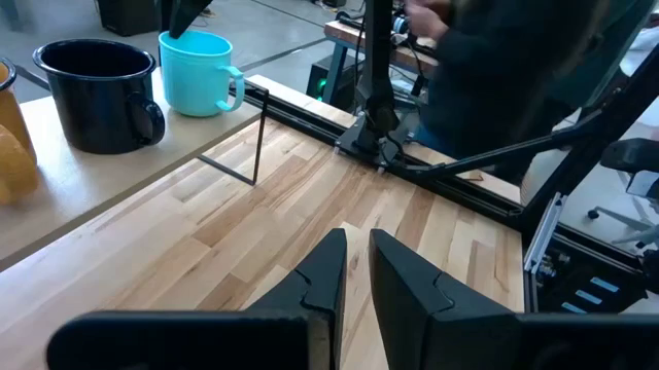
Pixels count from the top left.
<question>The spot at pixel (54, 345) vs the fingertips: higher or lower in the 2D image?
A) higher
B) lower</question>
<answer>B</answer>
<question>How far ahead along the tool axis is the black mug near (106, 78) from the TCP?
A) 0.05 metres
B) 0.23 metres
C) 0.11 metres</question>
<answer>B</answer>
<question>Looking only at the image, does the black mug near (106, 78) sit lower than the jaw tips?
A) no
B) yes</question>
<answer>A</answer>
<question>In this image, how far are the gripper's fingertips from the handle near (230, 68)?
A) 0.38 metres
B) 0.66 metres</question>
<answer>A</answer>
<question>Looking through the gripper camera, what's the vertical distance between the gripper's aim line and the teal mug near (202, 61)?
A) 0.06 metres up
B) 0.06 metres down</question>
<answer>A</answer>
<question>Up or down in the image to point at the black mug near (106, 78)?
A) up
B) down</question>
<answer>A</answer>
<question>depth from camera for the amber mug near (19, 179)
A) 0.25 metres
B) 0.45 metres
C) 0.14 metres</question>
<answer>A</answer>
